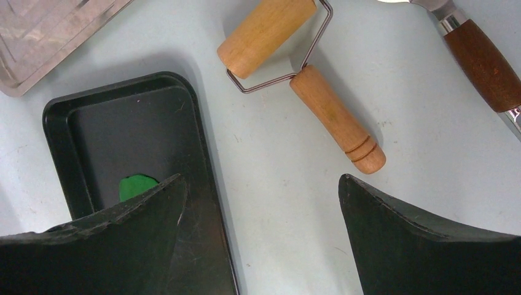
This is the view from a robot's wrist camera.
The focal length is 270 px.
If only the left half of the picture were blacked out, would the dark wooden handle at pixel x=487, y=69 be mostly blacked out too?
no
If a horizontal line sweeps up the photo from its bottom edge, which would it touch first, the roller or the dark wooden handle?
the dark wooden handle
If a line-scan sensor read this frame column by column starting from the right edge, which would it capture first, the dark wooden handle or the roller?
the dark wooden handle
